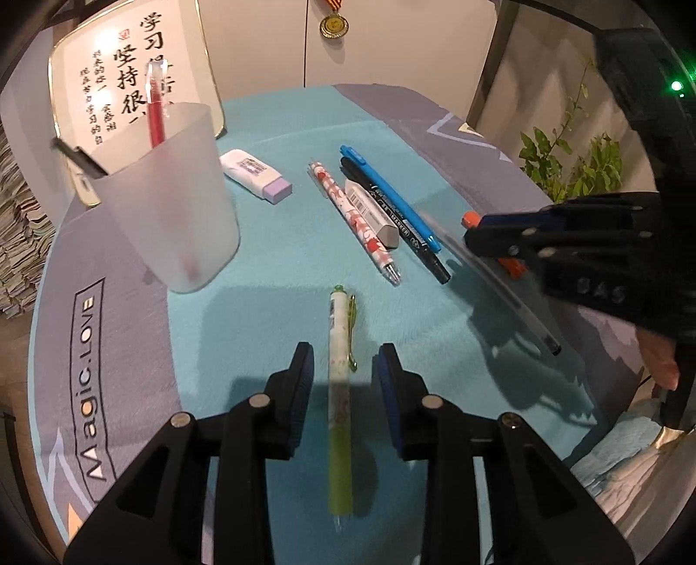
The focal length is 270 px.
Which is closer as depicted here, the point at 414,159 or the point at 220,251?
the point at 220,251

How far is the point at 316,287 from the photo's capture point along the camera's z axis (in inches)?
6.19

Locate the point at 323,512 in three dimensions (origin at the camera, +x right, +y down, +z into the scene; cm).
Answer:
(-1.2, 10.8, 9.1)

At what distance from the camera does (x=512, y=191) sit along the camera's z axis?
243 mm

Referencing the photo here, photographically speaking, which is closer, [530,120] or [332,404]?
[332,404]

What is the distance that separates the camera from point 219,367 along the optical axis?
0.125 m

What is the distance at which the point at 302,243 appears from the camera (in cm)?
17.5

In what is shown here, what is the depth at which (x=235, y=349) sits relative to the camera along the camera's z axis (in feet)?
0.432

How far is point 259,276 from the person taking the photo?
158mm

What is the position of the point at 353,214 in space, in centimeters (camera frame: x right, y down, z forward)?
(0.2, -4.8, 18.0)

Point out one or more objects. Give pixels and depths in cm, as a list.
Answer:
- frosted cup (174, 204): 10.1 cm
- red pen (155, 104): 9.3 cm
- green pen (341, 391): 11.8 cm
- table (269, 330): 14.0 cm

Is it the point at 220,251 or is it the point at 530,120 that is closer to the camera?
the point at 220,251

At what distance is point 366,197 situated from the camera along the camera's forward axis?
7.12 inches

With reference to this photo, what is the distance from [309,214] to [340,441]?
0.150 metres

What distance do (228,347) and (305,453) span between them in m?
0.069

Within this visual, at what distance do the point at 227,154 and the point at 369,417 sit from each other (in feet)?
0.750

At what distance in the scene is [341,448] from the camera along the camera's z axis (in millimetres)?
104

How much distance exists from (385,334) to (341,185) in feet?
0.421
